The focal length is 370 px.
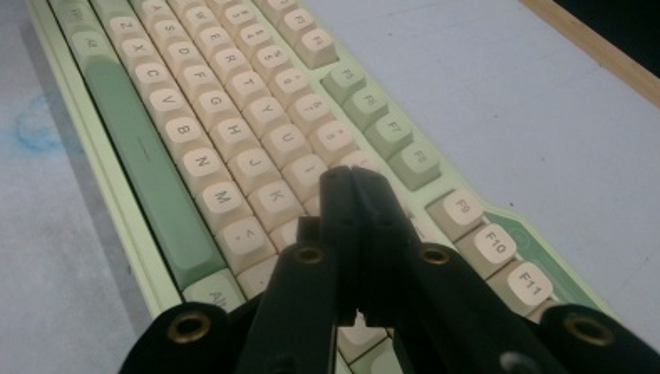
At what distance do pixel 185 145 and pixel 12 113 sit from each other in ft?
0.329

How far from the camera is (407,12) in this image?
303 mm

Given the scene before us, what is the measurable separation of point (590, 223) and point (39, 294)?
0.913 feet

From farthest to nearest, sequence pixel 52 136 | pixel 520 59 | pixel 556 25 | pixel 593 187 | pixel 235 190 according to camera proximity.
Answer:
pixel 556 25 > pixel 520 59 > pixel 593 187 > pixel 52 136 > pixel 235 190

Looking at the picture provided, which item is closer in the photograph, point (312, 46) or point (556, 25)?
point (312, 46)

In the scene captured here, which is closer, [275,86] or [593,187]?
[275,86]

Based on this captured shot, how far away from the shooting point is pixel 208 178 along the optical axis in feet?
0.476

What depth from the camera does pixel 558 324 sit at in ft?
0.194

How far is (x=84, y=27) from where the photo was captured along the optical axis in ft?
0.583

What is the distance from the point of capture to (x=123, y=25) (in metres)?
0.181

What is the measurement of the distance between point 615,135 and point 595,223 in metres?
0.095

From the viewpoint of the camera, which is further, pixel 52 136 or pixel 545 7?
pixel 545 7

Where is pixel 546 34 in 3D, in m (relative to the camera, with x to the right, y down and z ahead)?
(0.196, -0.138, 0.333)

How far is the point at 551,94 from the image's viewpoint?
11.11 inches

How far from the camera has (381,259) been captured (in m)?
0.078

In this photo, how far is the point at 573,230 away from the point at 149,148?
0.745 feet

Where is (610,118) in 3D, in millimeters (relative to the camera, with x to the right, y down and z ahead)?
(214, -52, 281)

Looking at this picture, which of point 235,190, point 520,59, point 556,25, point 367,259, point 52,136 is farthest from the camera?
point 556,25

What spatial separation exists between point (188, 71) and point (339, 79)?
2.87 inches

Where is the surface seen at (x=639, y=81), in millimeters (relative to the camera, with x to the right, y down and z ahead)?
(281, -96, 336)

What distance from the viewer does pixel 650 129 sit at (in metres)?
0.283

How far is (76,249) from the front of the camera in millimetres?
147

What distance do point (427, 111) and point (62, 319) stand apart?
22.0 centimetres
